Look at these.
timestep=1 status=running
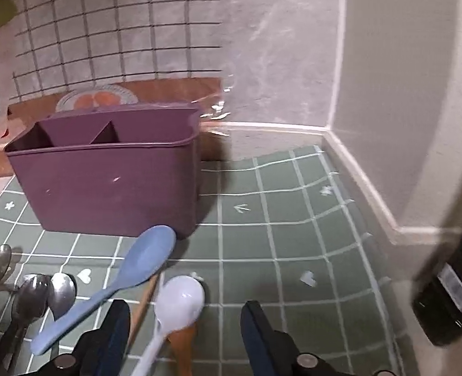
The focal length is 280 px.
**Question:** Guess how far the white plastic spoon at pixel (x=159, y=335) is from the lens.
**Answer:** around 173 mm

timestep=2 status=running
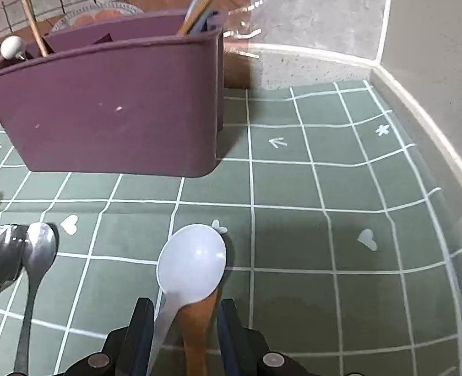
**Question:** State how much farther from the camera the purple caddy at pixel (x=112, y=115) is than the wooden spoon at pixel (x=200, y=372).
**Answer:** around 58 mm

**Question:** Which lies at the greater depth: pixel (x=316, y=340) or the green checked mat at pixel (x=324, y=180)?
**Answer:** the green checked mat at pixel (x=324, y=180)

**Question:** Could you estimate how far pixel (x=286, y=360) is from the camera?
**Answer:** around 75 mm

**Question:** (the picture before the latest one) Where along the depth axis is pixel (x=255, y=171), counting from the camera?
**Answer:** around 360 mm

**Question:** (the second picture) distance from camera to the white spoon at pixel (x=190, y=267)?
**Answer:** around 140 mm

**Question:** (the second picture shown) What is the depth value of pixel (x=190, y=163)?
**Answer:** around 195 mm

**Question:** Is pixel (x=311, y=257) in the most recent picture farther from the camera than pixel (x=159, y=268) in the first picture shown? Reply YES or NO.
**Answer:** NO

